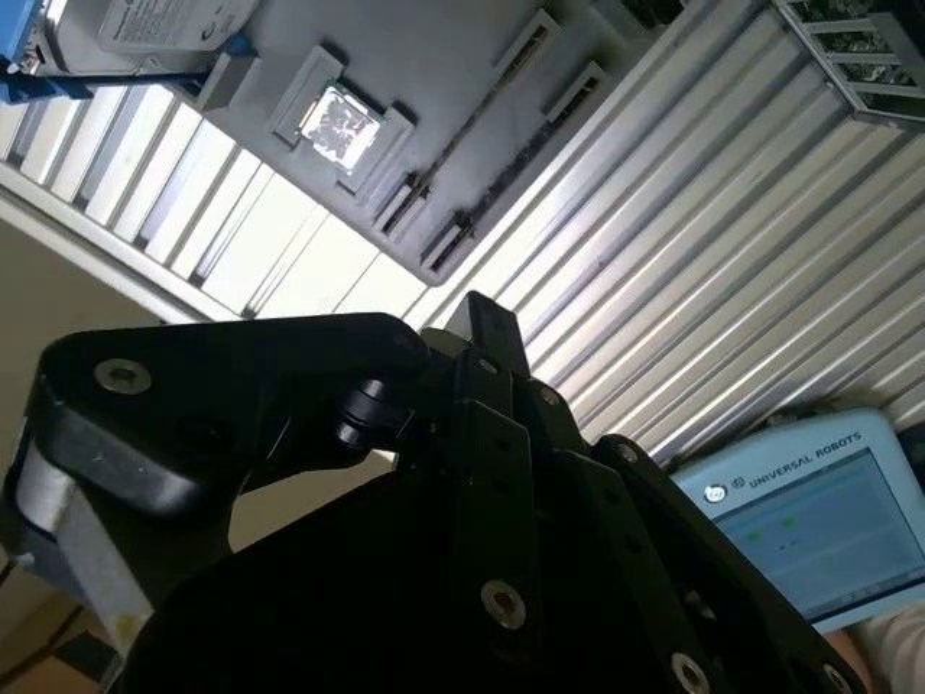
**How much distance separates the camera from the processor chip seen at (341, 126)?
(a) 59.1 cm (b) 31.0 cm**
(b) 31.0 cm

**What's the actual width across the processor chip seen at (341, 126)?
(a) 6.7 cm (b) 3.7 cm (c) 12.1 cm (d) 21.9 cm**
(b) 3.7 cm

